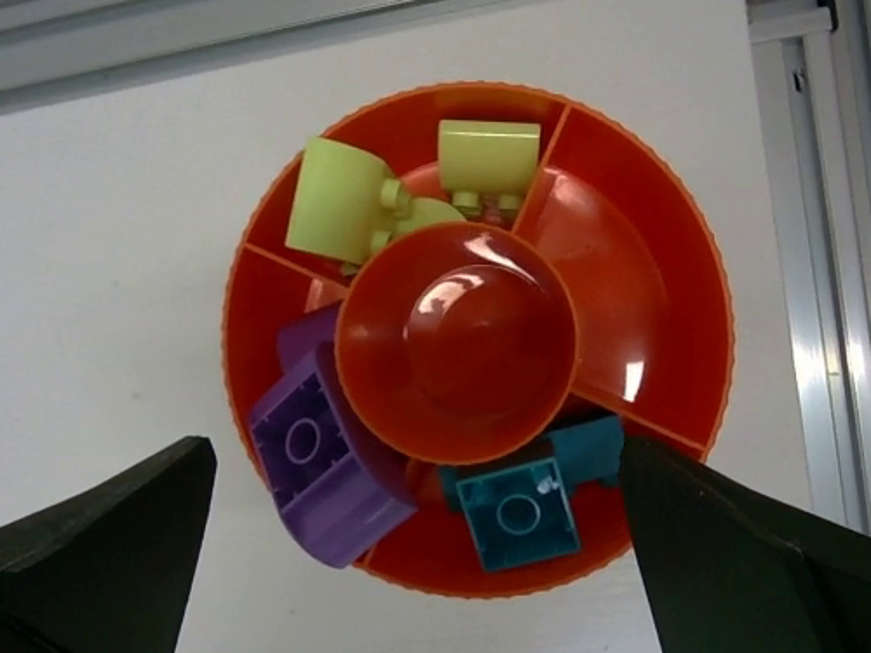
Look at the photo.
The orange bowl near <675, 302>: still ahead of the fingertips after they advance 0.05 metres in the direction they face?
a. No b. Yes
b
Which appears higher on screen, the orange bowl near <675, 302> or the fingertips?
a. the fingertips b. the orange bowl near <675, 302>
b
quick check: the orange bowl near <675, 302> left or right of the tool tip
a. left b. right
b
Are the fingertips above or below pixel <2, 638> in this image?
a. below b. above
b
